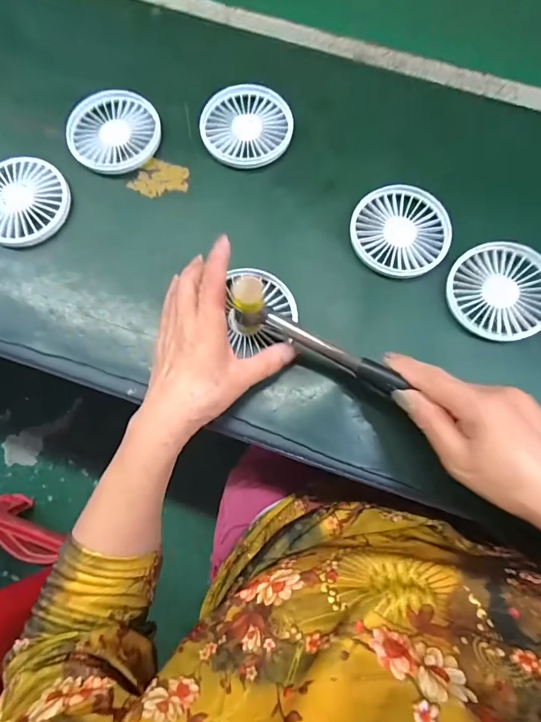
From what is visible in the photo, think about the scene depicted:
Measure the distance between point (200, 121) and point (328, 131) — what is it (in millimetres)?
127

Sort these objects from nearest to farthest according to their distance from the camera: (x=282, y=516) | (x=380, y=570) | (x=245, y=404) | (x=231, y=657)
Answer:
(x=231, y=657), (x=380, y=570), (x=245, y=404), (x=282, y=516)

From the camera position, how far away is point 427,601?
9.44 inches

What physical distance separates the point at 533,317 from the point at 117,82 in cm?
45.7

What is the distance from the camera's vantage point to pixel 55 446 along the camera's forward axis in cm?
105.8

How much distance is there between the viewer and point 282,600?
24.2 centimetres

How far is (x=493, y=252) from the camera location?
1.190 ft

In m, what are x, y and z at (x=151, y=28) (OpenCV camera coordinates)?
(-0.126, -0.351, 0.428)

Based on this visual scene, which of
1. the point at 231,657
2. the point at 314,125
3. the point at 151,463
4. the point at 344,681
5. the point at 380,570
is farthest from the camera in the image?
the point at 314,125

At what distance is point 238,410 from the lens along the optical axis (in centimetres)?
34.4

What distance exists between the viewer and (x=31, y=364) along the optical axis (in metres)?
0.359

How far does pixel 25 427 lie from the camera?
104.0 cm

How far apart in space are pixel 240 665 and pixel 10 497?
960 millimetres

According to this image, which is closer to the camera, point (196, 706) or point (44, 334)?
point (196, 706)

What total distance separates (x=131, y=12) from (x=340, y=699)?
0.607m

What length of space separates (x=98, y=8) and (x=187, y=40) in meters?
0.103

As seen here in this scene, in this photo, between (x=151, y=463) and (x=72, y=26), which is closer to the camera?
(x=151, y=463)

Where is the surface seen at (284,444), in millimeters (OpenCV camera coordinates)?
(12, 70, 338)

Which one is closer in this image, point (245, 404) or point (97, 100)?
point (245, 404)

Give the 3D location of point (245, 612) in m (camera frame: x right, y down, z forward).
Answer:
(-0.015, 0.150, 0.242)

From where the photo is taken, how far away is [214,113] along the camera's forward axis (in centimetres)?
40.2

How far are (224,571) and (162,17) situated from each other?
0.603 meters

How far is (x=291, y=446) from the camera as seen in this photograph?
13.33 inches
